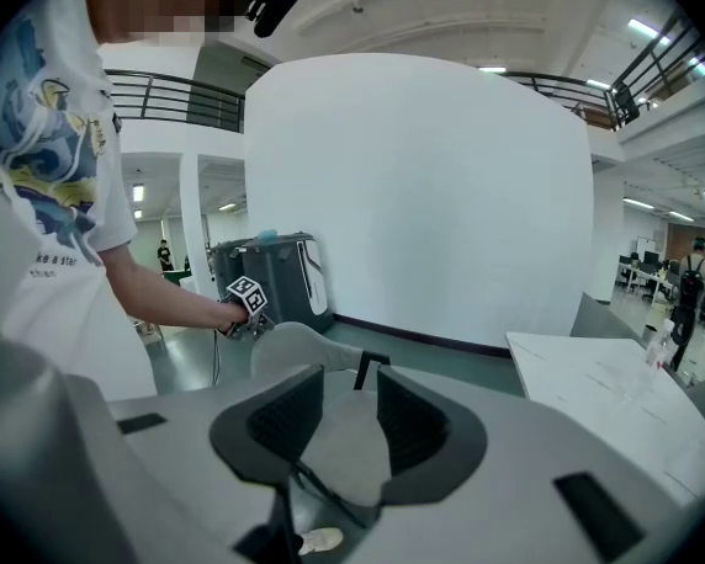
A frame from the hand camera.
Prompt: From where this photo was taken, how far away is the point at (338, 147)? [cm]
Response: Estimated at 162.7 cm.

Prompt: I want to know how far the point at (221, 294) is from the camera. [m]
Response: Roughly 2.103 m.

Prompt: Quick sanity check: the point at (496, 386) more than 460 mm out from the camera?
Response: yes

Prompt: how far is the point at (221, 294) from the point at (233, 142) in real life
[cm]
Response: Close to 233.1 cm.

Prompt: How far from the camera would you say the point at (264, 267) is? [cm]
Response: Estimated at 147.2 cm.

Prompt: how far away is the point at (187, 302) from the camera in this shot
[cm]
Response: Around 35.8 cm.

